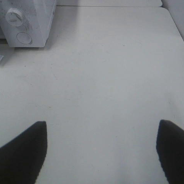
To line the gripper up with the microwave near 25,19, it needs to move 168 mm to the left.
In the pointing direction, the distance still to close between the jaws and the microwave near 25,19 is 369 mm.
